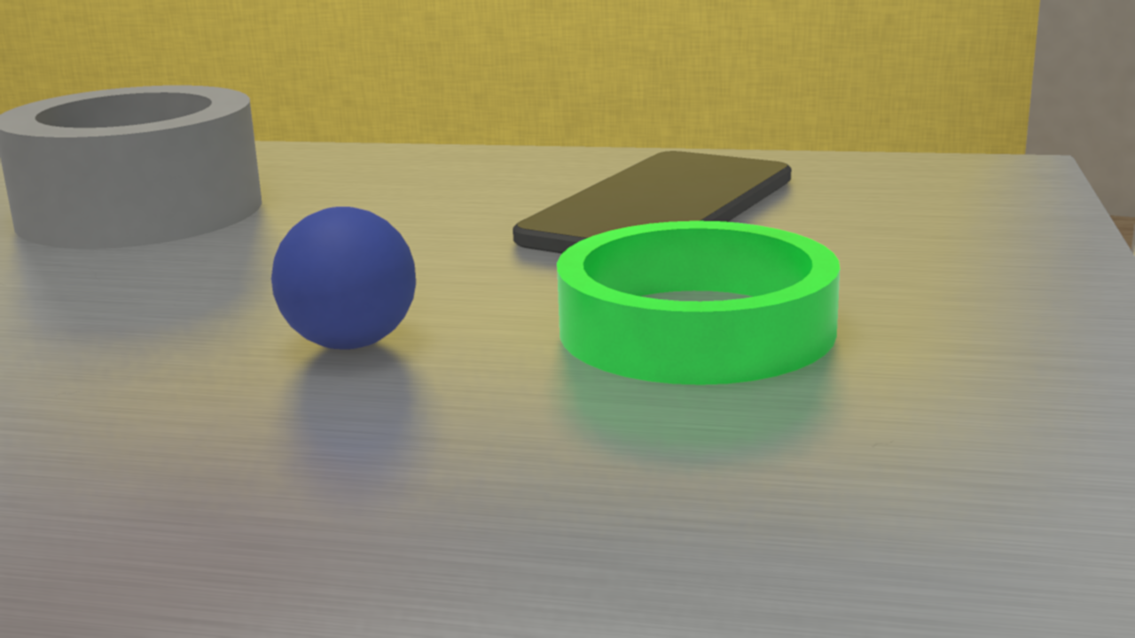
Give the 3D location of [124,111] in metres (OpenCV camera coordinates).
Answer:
(-0.211, -0.099, 0.618)

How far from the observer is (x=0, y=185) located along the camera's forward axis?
65.3 centimetres

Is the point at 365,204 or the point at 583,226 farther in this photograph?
the point at 365,204

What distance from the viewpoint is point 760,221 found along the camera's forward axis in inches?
21.82

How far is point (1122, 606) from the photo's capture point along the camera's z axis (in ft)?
0.920

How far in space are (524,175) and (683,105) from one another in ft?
1.025

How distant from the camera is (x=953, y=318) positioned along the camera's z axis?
0.441m

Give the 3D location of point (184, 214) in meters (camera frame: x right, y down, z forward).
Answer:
(-0.164, -0.045, 0.554)

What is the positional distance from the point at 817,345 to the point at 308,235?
0.542 ft

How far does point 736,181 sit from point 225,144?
0.742 ft

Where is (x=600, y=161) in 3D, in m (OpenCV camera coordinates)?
(0.017, -0.080, 0.659)

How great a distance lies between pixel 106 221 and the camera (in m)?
0.543

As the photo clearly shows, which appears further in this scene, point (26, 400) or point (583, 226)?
point (583, 226)

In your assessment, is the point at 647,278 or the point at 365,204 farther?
the point at 365,204

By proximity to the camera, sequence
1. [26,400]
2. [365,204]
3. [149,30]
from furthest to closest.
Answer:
[149,30] > [365,204] > [26,400]

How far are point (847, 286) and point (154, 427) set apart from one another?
0.246 metres

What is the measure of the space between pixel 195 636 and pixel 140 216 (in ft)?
0.997

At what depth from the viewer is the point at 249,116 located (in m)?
0.586

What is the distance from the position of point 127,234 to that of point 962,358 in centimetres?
34.3

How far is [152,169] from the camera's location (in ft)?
1.775

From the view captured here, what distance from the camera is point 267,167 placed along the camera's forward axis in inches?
26.42

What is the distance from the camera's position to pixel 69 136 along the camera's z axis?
1.747 ft

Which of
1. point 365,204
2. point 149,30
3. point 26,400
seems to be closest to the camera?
point 26,400
